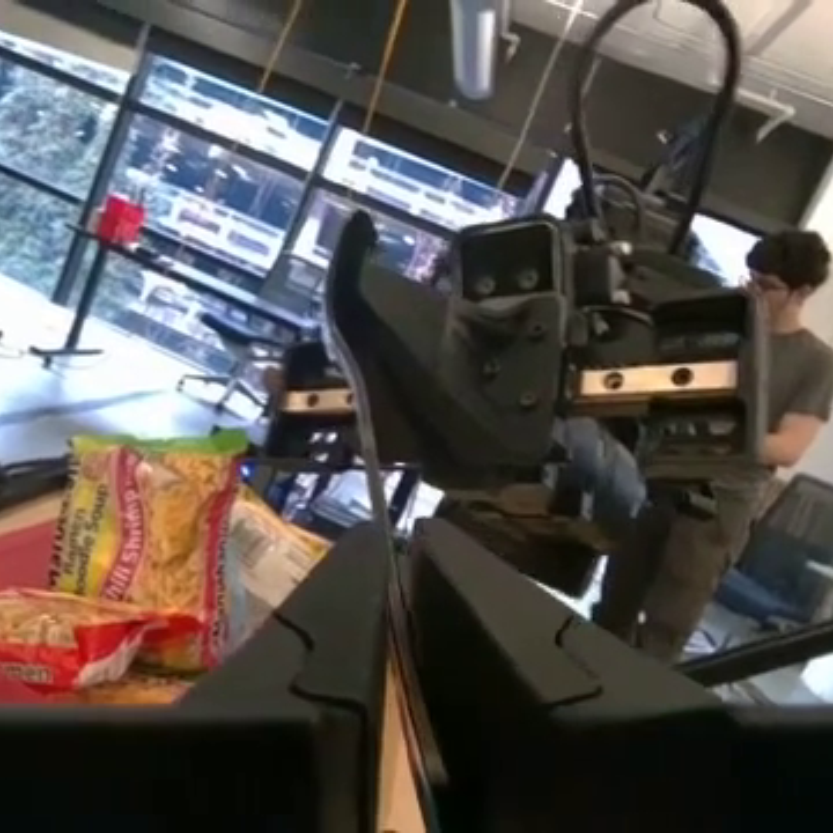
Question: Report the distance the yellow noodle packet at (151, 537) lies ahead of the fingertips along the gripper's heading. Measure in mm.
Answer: Approximately 277 millimetres.

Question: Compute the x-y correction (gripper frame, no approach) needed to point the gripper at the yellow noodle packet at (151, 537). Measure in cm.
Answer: Left: 11.6 centimetres; down: 14.9 centimetres.

